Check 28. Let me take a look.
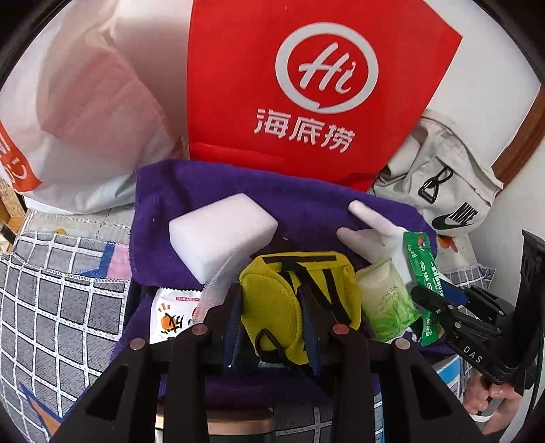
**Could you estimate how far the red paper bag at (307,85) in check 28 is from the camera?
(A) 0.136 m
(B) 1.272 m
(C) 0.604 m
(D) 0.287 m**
(A)

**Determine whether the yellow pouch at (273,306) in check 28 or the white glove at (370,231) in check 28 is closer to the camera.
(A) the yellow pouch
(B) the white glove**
(A)

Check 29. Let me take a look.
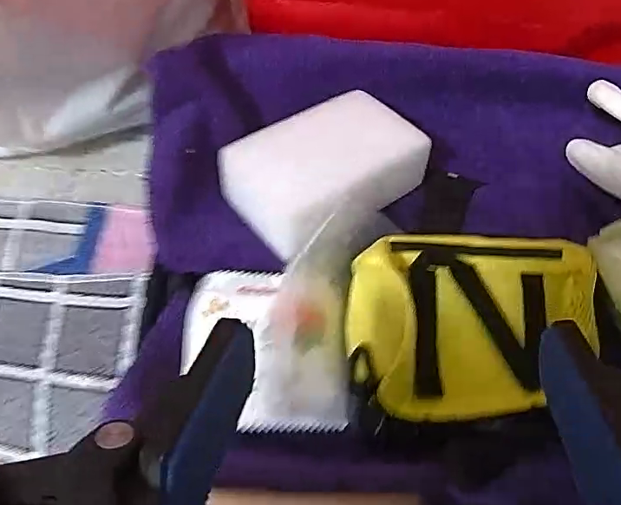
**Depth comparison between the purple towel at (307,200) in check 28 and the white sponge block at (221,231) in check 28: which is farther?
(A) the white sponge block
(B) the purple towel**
(B)

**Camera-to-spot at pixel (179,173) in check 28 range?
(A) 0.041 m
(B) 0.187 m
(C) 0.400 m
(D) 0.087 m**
(B)

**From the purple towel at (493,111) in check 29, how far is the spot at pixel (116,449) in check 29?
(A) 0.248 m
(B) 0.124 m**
(A)

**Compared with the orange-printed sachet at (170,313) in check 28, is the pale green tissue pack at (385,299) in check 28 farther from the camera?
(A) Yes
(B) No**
(A)

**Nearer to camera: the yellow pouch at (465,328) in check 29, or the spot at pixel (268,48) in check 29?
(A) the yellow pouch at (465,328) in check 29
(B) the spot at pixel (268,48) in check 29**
(A)

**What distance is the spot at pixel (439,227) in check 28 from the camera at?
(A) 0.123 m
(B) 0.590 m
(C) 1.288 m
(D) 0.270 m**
(D)

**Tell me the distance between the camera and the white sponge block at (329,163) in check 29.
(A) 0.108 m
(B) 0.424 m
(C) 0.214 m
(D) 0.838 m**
(C)

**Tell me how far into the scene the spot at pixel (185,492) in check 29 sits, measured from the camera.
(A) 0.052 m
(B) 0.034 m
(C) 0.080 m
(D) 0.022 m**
(C)

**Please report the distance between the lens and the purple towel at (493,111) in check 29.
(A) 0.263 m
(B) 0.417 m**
(A)

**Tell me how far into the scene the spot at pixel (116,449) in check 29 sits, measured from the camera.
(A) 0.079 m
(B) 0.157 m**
(A)

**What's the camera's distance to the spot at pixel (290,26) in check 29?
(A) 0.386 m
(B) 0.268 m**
(B)

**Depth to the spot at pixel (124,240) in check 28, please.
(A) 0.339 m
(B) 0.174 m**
(B)

